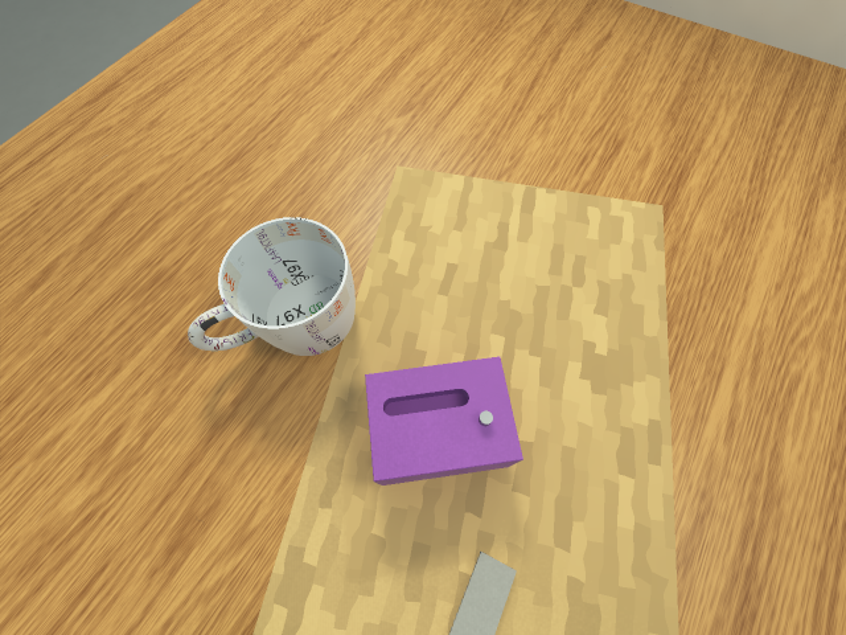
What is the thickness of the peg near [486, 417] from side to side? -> 0.8 cm
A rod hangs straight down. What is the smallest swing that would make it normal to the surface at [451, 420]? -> 0°
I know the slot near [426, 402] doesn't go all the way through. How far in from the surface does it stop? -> 1.2 cm
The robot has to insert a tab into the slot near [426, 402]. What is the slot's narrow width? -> 1.1 cm
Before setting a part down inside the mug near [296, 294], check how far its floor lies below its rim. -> 6.9 cm
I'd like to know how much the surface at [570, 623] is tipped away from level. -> 0°
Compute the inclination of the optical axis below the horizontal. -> 65°
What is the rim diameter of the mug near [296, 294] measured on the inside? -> 8.4 cm
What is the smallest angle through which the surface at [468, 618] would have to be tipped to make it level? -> 0°
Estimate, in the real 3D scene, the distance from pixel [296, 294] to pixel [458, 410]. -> 17.5 cm
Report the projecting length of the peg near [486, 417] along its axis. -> 0.7 cm
